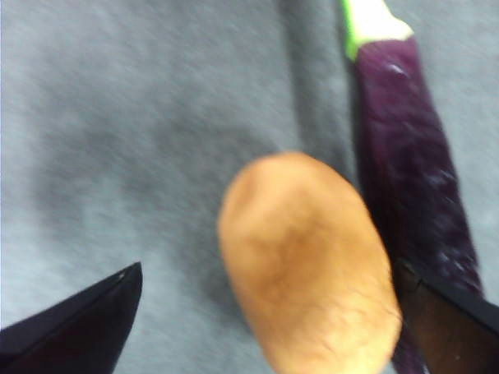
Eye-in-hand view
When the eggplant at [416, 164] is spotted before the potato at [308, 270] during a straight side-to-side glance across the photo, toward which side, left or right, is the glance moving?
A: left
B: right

A: left

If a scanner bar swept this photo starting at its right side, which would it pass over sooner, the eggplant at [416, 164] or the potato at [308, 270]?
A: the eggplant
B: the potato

A: the eggplant

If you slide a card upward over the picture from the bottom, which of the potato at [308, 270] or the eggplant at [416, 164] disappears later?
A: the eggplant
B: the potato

A: the eggplant

